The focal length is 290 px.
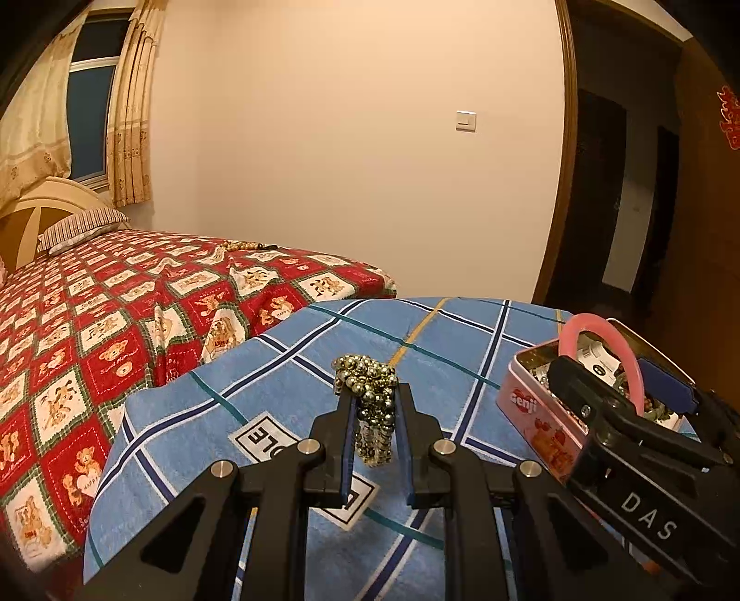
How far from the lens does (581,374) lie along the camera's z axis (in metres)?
0.092

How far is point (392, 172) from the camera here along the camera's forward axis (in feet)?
3.899

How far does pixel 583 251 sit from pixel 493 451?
2.925m

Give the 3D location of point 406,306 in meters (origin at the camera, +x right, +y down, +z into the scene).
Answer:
(0.039, -0.015, 0.326)

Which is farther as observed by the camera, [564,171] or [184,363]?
[564,171]

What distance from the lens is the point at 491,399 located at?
21.7cm

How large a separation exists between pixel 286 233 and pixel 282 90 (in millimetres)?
875

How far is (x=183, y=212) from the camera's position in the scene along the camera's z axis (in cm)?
172.2

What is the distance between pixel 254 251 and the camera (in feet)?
1.801

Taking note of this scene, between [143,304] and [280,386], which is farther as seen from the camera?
[143,304]

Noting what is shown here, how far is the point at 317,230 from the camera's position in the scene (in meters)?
1.481

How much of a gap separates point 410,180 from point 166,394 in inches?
49.70

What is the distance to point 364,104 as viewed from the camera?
1.065 m

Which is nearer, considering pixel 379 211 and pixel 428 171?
pixel 428 171

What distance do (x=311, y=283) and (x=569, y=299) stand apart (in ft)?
8.089

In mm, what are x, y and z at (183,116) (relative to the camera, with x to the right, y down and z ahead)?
(-1388, -1482, 1325)

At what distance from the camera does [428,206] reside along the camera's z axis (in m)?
1.201

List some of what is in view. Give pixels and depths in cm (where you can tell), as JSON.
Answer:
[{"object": "blue checked cloth", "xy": [287, 370], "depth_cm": 22.4}, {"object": "red bear-patterned quilt", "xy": [114, 315]}, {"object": "bangle", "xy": [629, 361]}]
